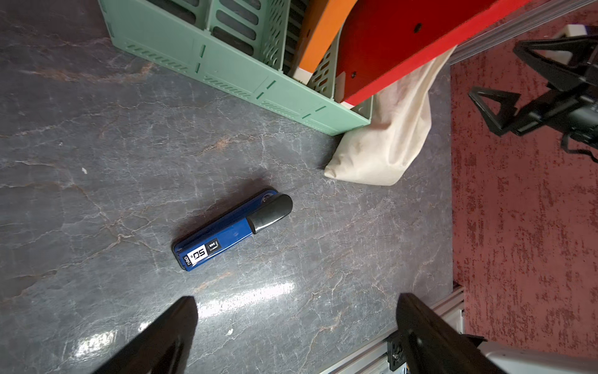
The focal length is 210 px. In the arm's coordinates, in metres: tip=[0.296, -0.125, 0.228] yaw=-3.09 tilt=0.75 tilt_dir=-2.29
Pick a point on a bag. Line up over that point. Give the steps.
Bag: pixel (378, 150)
Where the gripper would land: (213, 238)
Gap right in the picture ≈ 0.232 m
Gap up in the picture ≈ 0.113 m
Picture right, in the arm's axes = (cos(yaw), sin(yaw)) = (cos(-3.09), sin(-3.09)) = (-0.999, -0.052)
Picture up, in the arm's axes = (-sin(yaw), cos(yaw)) = (0.052, -0.999)
Move = gap right * picture right + gap up * picture up = 0.232 * (-0.999, -0.052) + 0.113 * (0.052, -0.999) = (-0.226, -0.125) m
Goal = tip + move = (0.296, -0.125) + (-0.226, -0.125) = (0.070, -0.250) m
Length of the move = sqrt((-0.226)^2 + (-0.125)^2) = 0.258 m
Lined up before moving (within 0.02 m)? 0.258 >= 0.02, so no
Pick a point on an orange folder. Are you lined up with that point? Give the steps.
Orange folder: pixel (327, 14)
Where the gripper would land: (213, 238)
Gap right in the picture ≈ 0.063 m
Gap up in the picture ≈ 0.190 m
Picture right, in the arm's axes = (cos(yaw), sin(yaw)) = (cos(-3.09), sin(-3.09)) = (-0.999, -0.052)
Picture up, in the arm's axes = (-sin(yaw), cos(yaw)) = (0.052, -0.999)
Move = gap right * picture right + gap up * picture up = 0.063 * (-0.999, -0.052) + 0.190 * (0.052, -0.999) = (-0.053, -0.193) m
Goal = tip + move = (0.296, -0.125) + (-0.053, -0.193) = (0.243, -0.318) m
Length of the move = sqrt((-0.053)^2 + (-0.193)^2) = 0.200 m
Lined up (within 0.02 m)? 0.200 >= 0.02, so no
